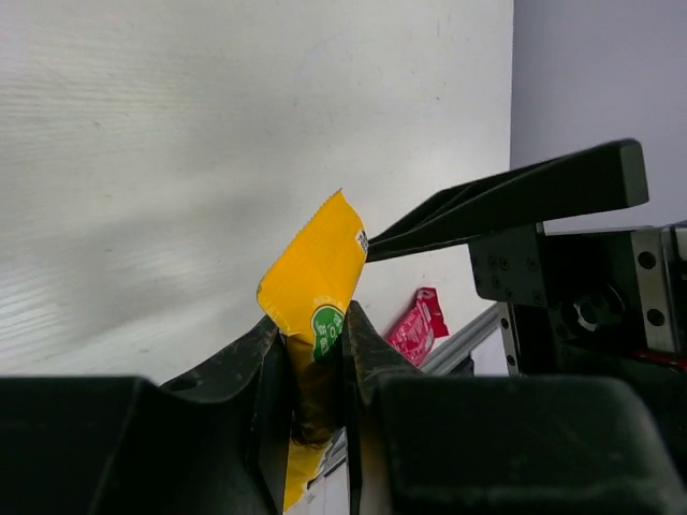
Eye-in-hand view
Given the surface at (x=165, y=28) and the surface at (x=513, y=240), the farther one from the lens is the surface at (x=165, y=28).
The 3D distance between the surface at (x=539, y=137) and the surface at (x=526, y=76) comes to 90 mm.
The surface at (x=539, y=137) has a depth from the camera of 621 mm.
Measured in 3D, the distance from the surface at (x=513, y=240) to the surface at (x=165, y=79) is 214 mm.
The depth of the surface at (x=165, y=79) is 248 mm.
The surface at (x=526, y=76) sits 608 mm from the camera.
